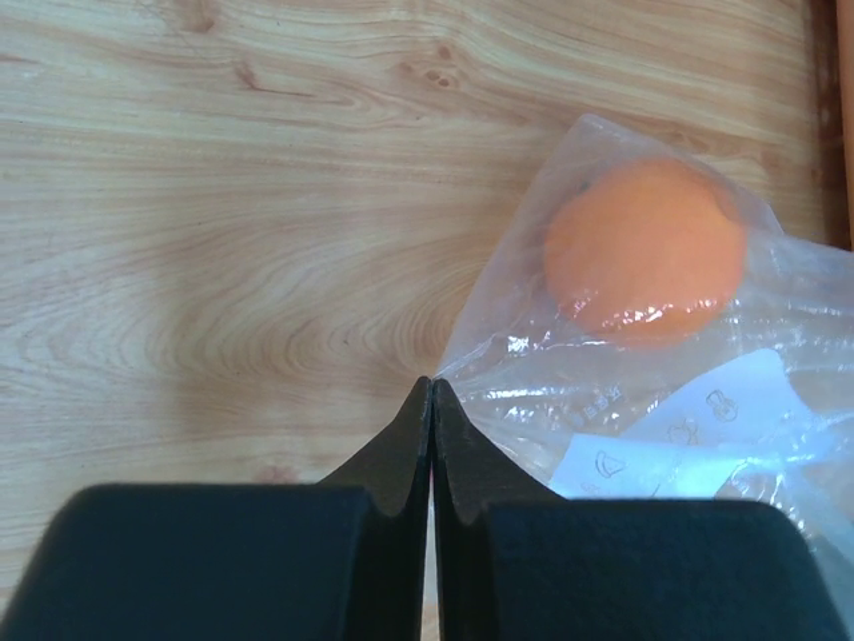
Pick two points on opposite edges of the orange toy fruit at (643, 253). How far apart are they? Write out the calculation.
Real span ≈ 6.9 cm
Edges: (595, 184), (697, 329)
Apparent span = √((697 - 595)² + (329 - 184)²) = 177 px
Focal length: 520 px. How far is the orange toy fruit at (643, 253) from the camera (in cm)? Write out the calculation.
Distance from the camera = focal length · real span / apparent span = 520 · 6.9 / 177 = 20.3 cm
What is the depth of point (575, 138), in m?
0.24
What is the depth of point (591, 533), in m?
0.03
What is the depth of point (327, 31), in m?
0.18
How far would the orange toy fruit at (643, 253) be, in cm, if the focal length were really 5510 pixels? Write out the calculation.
Distance from the camera = focal length · real span / apparent span = 5510 · 6.9 / 177 = 214.8 cm
